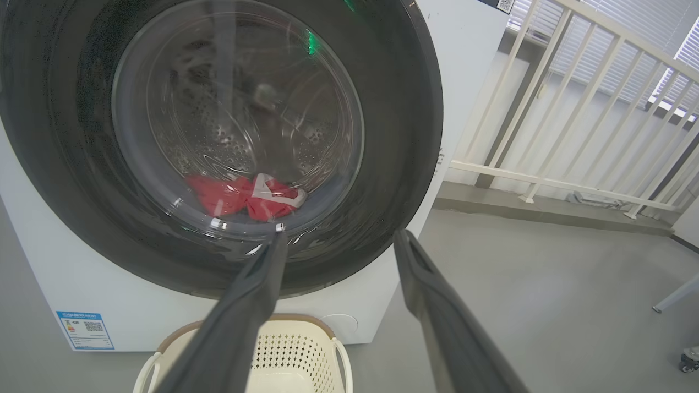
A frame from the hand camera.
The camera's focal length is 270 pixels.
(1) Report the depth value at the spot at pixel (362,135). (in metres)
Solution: 0.350 meters
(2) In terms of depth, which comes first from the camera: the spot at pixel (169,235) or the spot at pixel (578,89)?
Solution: The spot at pixel (169,235)
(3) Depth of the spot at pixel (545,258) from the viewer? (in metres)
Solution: 1.201 meters
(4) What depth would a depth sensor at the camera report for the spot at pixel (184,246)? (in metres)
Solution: 0.373 meters
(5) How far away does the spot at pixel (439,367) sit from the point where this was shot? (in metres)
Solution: 0.061 meters
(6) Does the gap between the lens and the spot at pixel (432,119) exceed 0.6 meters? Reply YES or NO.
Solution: NO
